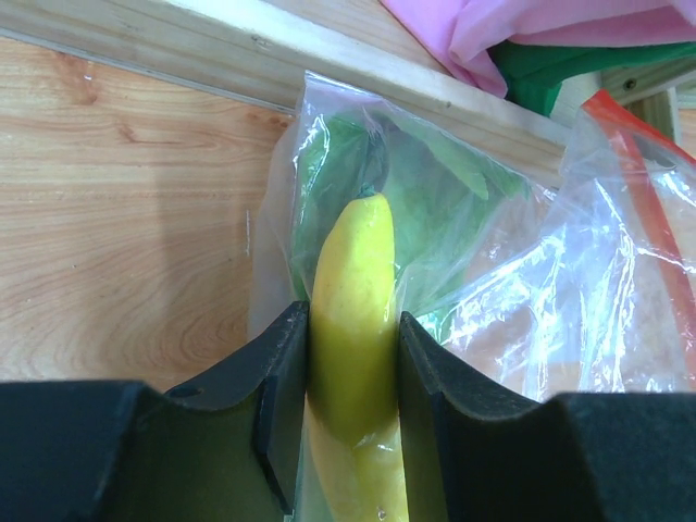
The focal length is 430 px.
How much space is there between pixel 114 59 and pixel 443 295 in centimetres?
17.0

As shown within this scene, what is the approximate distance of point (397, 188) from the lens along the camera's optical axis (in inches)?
6.47

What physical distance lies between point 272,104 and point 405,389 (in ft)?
0.532

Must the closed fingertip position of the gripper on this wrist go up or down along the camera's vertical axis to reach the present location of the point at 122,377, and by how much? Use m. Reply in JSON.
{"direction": "down", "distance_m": 0.027}

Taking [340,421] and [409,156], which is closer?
[340,421]

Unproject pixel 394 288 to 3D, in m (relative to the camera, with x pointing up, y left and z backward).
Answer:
(-0.007, -0.012, -0.134)

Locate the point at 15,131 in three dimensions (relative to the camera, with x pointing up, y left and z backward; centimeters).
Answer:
(5.1, 12.9, -16.0)

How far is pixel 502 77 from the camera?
28.4 cm

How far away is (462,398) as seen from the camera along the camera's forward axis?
73 millimetres

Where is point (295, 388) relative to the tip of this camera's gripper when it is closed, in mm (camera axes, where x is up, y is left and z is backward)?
(-15, 15, 35)

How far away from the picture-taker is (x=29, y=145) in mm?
162

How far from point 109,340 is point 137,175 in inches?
2.77

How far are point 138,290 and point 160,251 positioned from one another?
1.9 cm

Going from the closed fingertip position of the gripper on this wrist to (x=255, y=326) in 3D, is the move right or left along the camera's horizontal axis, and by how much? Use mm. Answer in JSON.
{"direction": "left", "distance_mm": 45}

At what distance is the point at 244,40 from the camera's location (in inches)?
6.56

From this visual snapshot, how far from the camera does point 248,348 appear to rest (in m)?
0.101

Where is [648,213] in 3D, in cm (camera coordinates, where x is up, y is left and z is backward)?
(2.5, -14.4, -20.6)

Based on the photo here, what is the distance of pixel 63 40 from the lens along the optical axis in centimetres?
16.5

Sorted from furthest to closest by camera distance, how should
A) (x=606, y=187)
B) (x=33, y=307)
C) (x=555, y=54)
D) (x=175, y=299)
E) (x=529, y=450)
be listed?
(x=555, y=54), (x=606, y=187), (x=175, y=299), (x=33, y=307), (x=529, y=450)

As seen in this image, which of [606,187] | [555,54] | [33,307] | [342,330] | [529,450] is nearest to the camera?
[529,450]

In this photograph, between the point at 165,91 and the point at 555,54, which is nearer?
the point at 165,91

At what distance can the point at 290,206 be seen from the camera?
0.151 meters

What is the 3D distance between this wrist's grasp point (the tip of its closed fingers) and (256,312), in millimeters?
66

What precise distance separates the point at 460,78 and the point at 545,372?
0.201m

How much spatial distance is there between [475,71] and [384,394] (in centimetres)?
23.3

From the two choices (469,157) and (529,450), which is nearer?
(529,450)

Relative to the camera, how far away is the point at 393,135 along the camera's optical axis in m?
0.165
